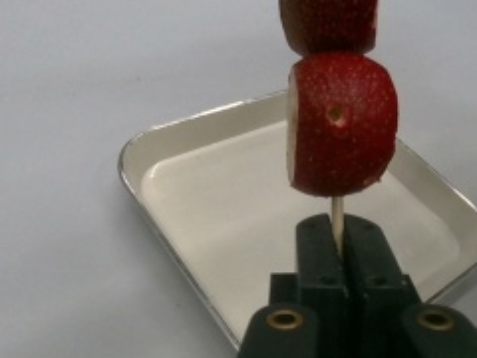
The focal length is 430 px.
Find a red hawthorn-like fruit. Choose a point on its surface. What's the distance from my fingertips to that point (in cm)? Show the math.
Where the fingertips would meet: pixel (327, 255), depth ≈ 11.4 cm
Red hawthorn-like fruit: pixel (340, 90), depth ≈ 8.3 cm
Forward = object depth - fingertip depth = 8.3 - 11.4 = -3.1 cm
Right of the fingertips ≈ 0.0 cm
Down from the fingertips ≈ -3.4 cm
Total distance = sqrt(forward^2 + right^2 + down^2) = sqrt((-3.1)^2 + 0.0^2 + (-3.4)^2) = 4.6 cm
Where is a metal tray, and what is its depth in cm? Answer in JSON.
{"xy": [203, 174], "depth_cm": 23.0}
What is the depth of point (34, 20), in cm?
29.4
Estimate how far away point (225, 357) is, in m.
0.173
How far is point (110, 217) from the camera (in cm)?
20.4
